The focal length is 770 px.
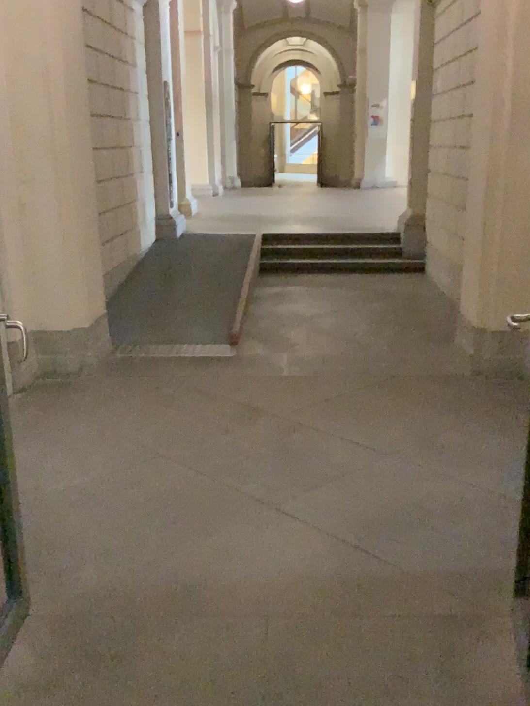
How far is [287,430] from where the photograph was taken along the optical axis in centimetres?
424

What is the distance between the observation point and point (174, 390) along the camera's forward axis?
15.9 ft

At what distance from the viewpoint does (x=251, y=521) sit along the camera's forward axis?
328 centimetres

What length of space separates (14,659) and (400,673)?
120cm

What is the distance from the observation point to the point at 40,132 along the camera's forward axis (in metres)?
5.00

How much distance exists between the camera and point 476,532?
3.16 meters

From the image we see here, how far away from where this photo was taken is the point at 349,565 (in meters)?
2.94

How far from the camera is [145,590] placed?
2.78 m

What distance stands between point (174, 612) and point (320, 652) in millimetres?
535

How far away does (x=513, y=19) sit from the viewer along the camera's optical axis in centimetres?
495

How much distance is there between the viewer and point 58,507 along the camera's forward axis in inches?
135

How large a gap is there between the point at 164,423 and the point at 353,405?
1118mm

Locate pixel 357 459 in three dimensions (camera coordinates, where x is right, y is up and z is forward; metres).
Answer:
(0.46, -0.54, 3.87)

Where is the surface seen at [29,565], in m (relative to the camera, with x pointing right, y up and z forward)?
(-0.89, -0.80, 2.94)

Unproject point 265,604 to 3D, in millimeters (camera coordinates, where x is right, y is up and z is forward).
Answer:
(3, -882, 2686)

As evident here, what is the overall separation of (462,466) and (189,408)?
1.65 m
